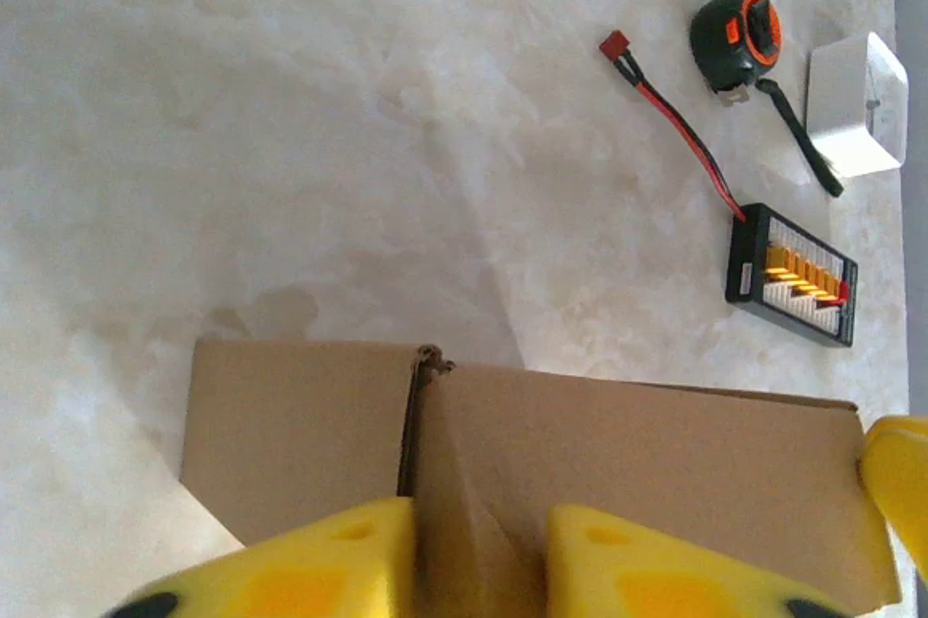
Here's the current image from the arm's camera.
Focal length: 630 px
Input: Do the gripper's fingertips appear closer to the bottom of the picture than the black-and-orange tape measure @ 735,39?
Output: Yes
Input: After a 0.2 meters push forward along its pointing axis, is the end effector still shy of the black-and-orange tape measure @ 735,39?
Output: Yes
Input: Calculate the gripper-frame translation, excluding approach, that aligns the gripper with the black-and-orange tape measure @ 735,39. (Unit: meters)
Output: Right 0.152 meters / up 0.051 meters
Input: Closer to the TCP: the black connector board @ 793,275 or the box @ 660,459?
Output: The box
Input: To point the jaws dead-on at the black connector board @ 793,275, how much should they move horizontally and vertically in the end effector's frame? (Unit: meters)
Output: Right 0.206 meters / down 0.091 meters
